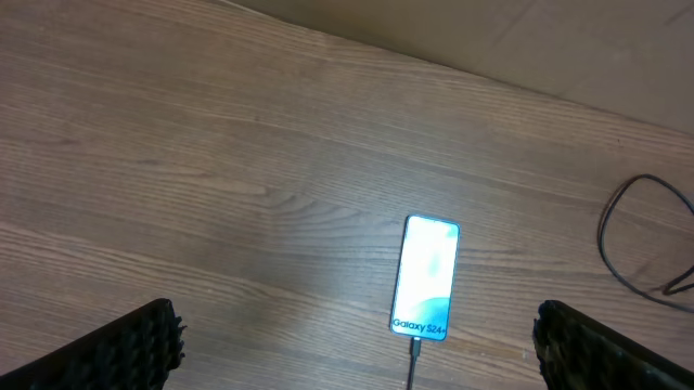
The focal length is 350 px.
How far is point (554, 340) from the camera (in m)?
0.085
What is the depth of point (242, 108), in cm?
49.5
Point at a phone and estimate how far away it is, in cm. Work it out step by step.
Location: (426, 276)
Edges: (417, 336), (432, 218)
Apparent span = sqrt((432 - 417)**2 + (336 - 218)**2) = 119 px
Real span ~ 15.8 cm
Distance = focal length * real span / apparent span = 350 * 15.8 / 119 = 46.5 cm
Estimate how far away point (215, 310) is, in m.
0.441
